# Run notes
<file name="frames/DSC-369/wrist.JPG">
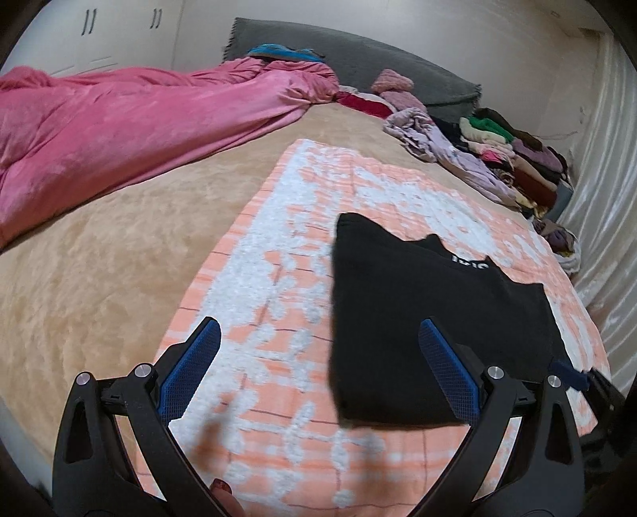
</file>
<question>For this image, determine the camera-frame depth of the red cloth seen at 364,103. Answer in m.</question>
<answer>About 1.385 meters</answer>
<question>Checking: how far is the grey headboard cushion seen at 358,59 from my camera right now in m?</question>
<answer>About 1.442 meters</answer>
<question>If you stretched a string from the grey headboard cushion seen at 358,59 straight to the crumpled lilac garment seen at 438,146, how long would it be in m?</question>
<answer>About 1.240 meters</answer>
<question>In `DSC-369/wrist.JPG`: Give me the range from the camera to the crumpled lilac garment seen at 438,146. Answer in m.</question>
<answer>About 0.836 meters</answer>
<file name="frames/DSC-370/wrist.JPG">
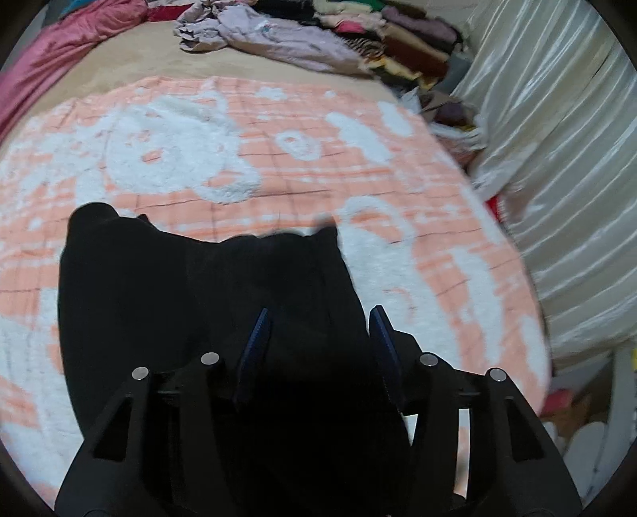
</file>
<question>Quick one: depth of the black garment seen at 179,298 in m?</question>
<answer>About 0.148 meters</answer>
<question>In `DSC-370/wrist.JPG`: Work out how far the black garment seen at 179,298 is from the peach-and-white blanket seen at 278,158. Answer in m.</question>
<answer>About 0.199 meters</answer>
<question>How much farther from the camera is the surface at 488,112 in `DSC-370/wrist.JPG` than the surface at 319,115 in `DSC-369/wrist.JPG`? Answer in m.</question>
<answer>0.176 meters</answer>
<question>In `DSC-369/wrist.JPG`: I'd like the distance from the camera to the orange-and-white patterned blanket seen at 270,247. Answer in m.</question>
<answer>About 0.273 meters</answer>
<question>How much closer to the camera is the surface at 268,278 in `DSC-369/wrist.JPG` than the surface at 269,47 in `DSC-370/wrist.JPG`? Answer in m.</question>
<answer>0.218 meters</answer>
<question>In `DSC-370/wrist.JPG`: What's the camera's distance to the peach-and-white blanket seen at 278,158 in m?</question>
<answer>About 0.276 meters</answer>
